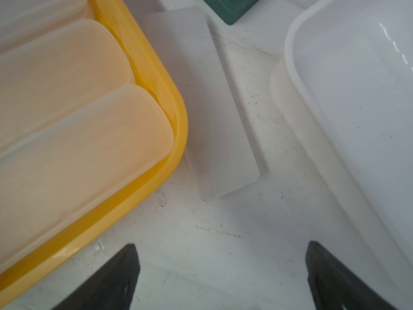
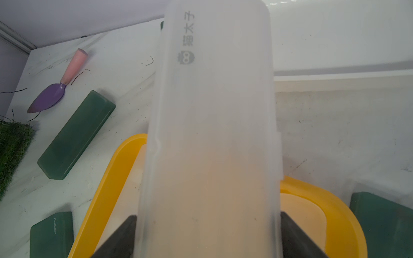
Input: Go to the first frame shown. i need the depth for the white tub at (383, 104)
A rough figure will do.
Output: 23 cm.
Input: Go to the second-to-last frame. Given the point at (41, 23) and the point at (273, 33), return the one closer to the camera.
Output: The point at (41, 23).
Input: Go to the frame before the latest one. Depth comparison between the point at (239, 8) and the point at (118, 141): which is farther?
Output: The point at (239, 8).
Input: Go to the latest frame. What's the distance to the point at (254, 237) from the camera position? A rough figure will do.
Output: 8 cm.
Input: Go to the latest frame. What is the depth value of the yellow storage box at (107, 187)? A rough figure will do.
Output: 27 cm.
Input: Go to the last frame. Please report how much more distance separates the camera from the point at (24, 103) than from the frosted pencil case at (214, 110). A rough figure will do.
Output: 38 cm.
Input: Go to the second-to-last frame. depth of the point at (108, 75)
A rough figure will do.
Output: 18 cm.
